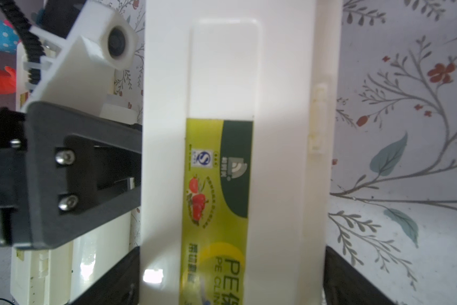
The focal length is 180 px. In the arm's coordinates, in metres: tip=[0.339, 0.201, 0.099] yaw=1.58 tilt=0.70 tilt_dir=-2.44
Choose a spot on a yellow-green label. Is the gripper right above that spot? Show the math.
Yellow-green label: at (219, 141)
Spot straight below the gripper: (233, 258)
Gap right in the image ≈ 0.003 m
Gap up in the image ≈ 0.056 m
Image right, in the arm's axes = (cos(yaw), sin(yaw)) = (cos(1.58), sin(1.58)) = (-0.009, 1.000)
Image up, in the arm's axes = (-sin(yaw), cos(yaw)) = (-1.000, -0.009)
Move = gap right × image right + gap up × image up = 0.003 × (-0.009, 1.000) + 0.056 × (-1.000, -0.009) = (-0.056, 0.002) m
Goal = tip + move = (0.339, 0.201) + (-0.056, 0.002) = (0.283, 0.203) m
Length of the move = √((-0.056)² + 0.002²) = 0.056 m
Lined up (within 0.02 m)? 0.056 ≥ 0.02, so no
